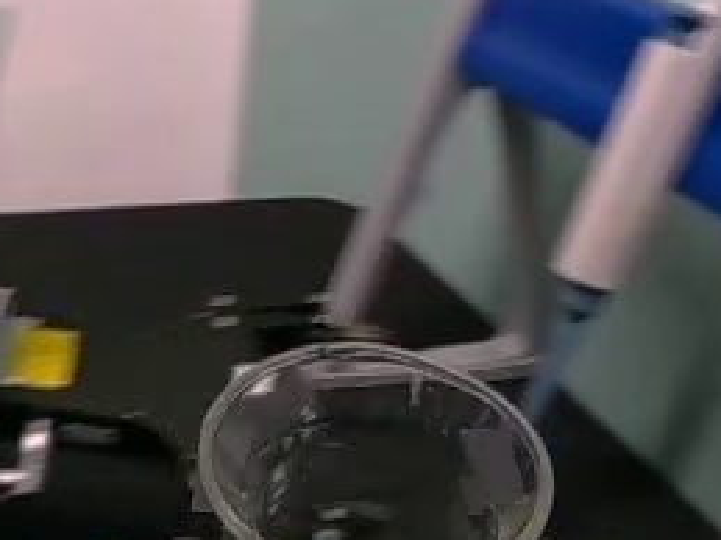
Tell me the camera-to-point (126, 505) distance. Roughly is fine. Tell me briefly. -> Depth: 54 cm.
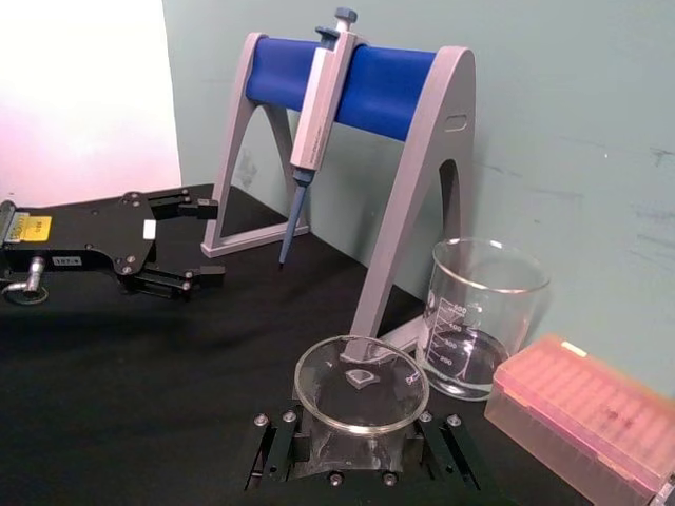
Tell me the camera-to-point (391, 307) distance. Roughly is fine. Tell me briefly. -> Depth: 48 cm.
